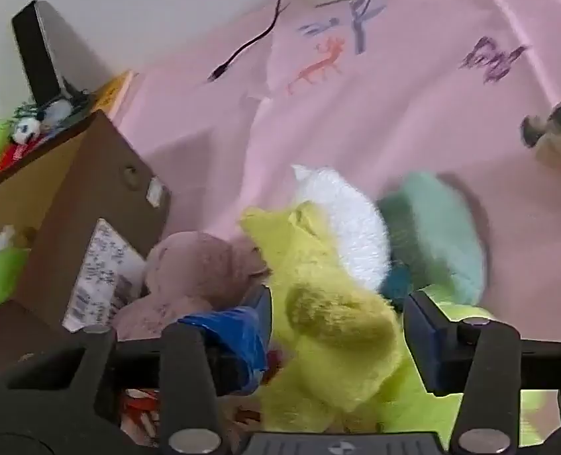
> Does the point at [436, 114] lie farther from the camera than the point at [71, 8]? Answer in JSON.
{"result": false}
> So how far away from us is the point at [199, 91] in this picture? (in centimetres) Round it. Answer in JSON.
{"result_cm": 59}
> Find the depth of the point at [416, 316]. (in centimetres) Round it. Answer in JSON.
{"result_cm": 11}
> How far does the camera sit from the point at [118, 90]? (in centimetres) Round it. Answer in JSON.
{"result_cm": 74}
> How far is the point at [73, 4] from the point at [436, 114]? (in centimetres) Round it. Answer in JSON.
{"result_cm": 62}
